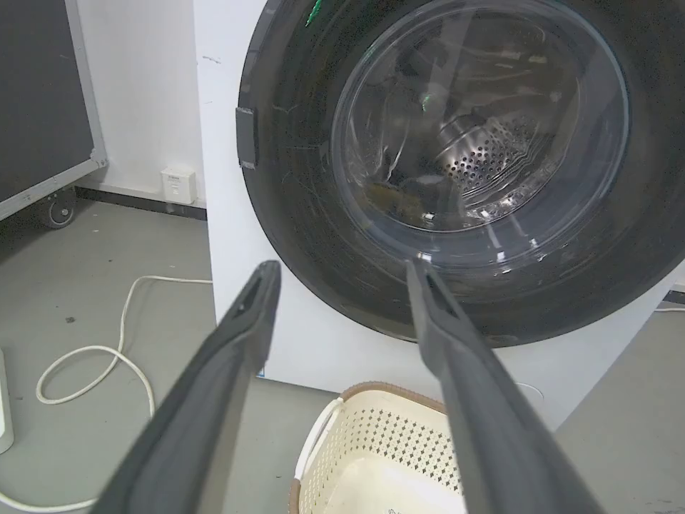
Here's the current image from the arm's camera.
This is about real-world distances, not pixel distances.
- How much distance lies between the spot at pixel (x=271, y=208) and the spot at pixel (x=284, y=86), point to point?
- Approximately 0.135 metres
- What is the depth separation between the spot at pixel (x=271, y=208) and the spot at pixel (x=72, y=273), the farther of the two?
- Approximately 0.467 metres
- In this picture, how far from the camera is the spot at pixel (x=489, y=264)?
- Approximately 0.438 metres
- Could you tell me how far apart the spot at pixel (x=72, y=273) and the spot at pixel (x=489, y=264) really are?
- Approximately 0.981 metres
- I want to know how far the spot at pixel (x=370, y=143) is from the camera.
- Approximately 0.417 metres
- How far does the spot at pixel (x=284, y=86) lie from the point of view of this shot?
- Approximately 0.346 metres
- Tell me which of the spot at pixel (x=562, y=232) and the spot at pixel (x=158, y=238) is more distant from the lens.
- The spot at pixel (x=158, y=238)
